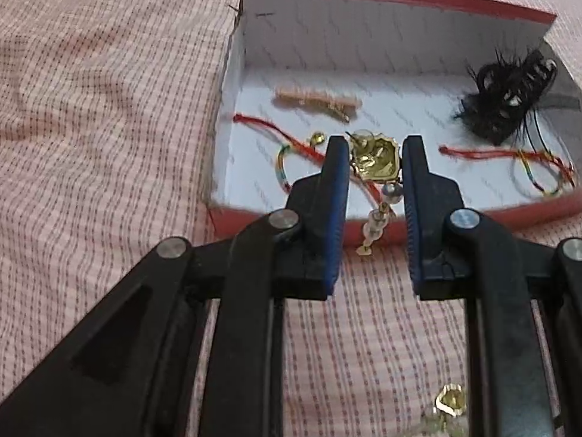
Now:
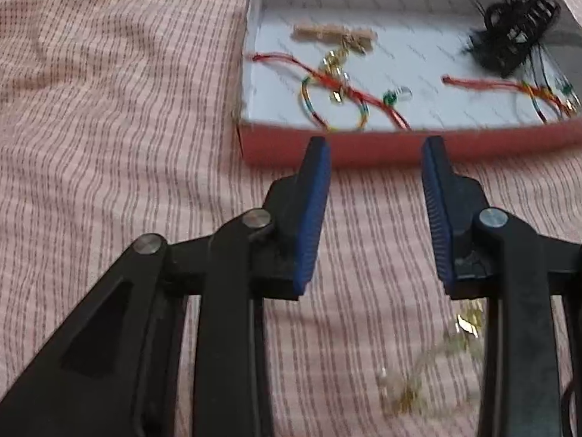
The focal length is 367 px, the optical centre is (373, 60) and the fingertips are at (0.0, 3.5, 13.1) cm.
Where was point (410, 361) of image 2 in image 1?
out of view
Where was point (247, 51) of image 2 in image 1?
[226, 116]
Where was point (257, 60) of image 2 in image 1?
[238, 121]
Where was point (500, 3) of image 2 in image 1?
[493, 65]
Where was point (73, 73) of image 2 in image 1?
[52, 128]
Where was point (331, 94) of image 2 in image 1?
[311, 165]
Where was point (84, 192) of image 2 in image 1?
[59, 256]
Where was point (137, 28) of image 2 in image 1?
[116, 86]
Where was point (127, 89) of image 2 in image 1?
[104, 151]
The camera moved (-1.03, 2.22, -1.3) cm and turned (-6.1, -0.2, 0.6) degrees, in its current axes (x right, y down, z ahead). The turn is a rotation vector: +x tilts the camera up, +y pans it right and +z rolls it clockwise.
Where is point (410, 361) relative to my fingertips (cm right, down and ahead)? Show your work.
In image 1: out of view, so can't triangulate
Depth by eye ~ 13.5 cm
Right of the camera ~ 1.8 cm
Down from the camera ~ 14.9 cm
From the fingertips = (right, down, depth) - fingertips = (1.8, 14.9, 13.5) - (0.0, 3.5, 13.1) = (1.8, 11.4, 0.4) cm
Between the fingers? no
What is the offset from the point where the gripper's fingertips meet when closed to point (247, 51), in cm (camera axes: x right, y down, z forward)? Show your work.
In image 1: (226, 116)
Lens distortion: too large to triangulate
Depth by eye ~ 22.3 cm
Right of the camera ~ -7.9 cm
Down from the camera ~ -0.6 cm
From the fingertips = (right, down, depth) - fingertips = (-7.9, -0.6, 22.3) - (0.0, 3.5, 13.1) = (-7.9, -4.1, 9.2) cm
Between the fingers? no
